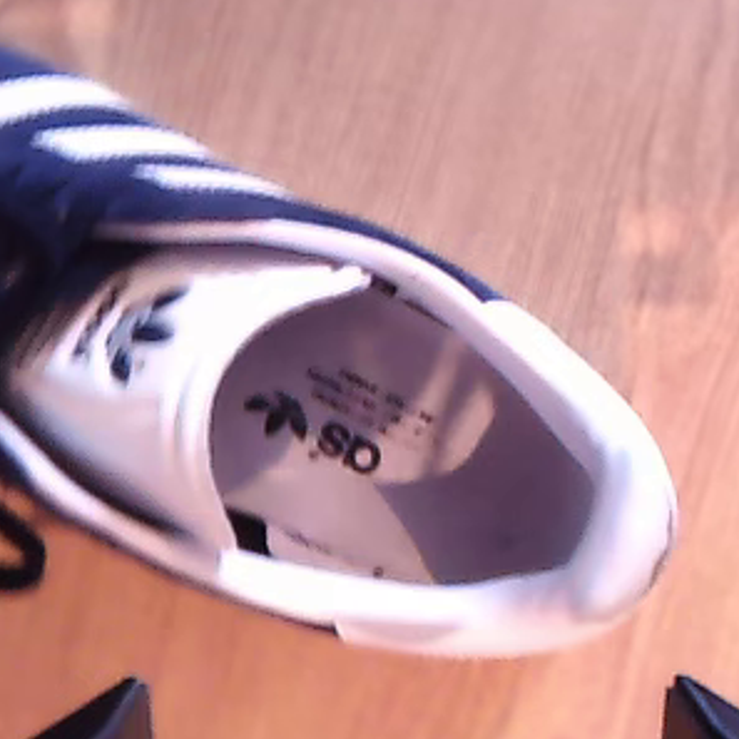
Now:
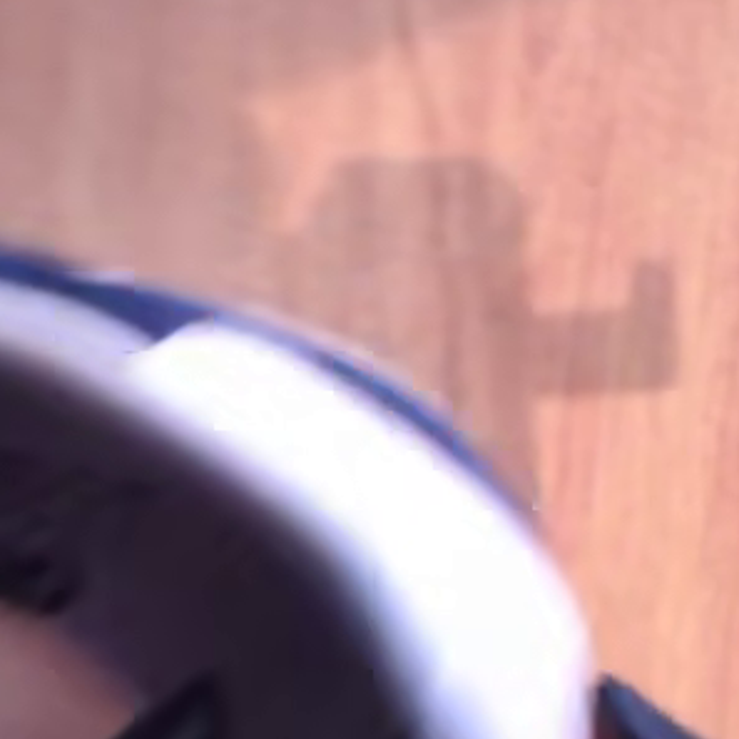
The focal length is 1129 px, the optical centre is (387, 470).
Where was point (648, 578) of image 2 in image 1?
[727, 571]
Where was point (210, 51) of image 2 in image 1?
[521, 183]
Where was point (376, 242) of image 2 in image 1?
[596, 316]
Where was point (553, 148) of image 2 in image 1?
[722, 282]
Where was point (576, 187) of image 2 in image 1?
[732, 309]
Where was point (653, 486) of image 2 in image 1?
out of view
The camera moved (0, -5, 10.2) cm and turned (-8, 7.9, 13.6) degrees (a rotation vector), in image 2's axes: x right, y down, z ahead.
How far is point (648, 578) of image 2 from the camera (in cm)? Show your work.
Same point in image 1: (727, 571)
Lens distortion: small
Corrected for the turn = (727, 571) rotated by (8, -7.9, -13.6) degrees = (560, 351)
Shift in y = 351 - 578 = -227 px
Pixels from centre = 351 - 470 = -119 px
Depth = (focal length * move down - pixels from centre * move ahead) / shift = (1129 * (-5) - (-119) * 10.2) / (-227) = (-5645 - (-1213.8)) / (-227) = -4431.2 / (-227) = 19.5 cm
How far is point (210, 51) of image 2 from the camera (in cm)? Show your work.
Same point in image 1: (521, 183)
Lens distortion: small
Corrected for the turn = (521, 183) rotated by (8, -7.9, -13.6) degrees = (275, 4)
Shift in x = 275 - 210 = 65 px
Pixels from centre = 275 - 387 = -112 px
Depth = (focal length * move right - pixels from centre * move ahead) / shift = (1129 * 0 - (-112) * 10.2) / 65 = (0 - (-1142.4)) / 65 = 1142.4 / 65 = 17.6 cm
